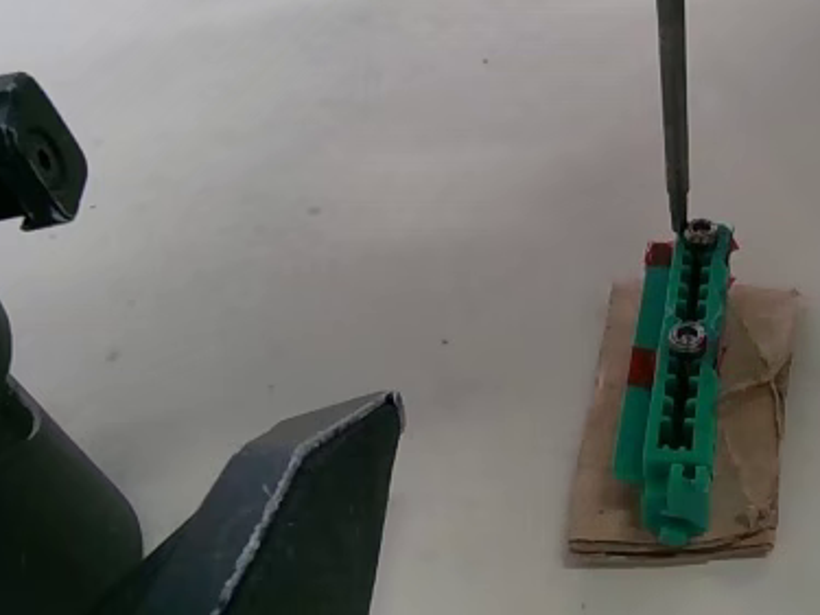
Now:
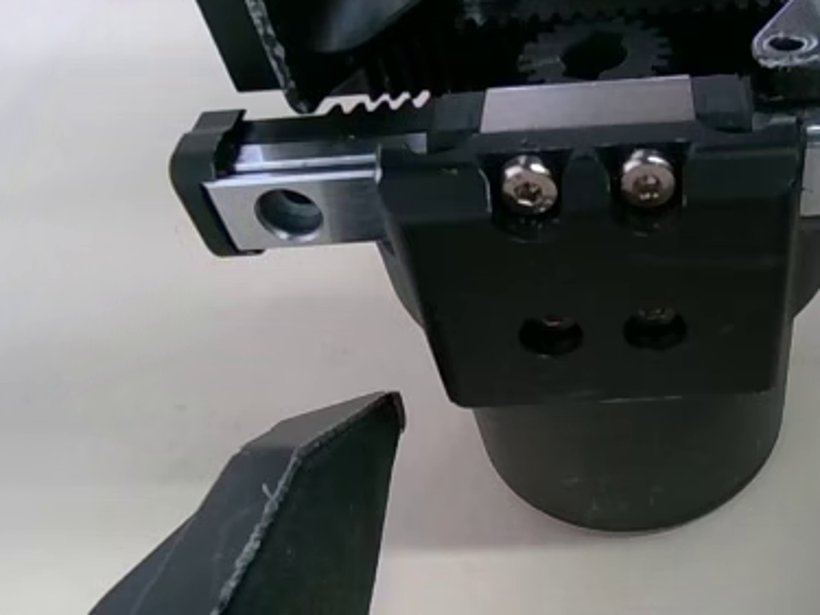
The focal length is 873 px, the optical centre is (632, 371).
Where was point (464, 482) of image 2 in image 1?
out of view
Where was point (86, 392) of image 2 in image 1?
out of view
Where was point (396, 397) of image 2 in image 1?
on the gripper
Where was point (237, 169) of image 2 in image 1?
out of view
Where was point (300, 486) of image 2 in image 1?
on the gripper
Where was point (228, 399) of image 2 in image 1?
out of view
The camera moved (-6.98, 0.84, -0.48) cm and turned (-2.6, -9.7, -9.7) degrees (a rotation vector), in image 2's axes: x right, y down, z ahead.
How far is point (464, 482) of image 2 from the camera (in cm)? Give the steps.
Same point in image 1: out of view, so can't triangulate
Depth ≈ 13.0 cm
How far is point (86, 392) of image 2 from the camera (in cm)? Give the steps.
Same point in image 1: out of view, so can't triangulate
Depth ≈ 15.0 cm
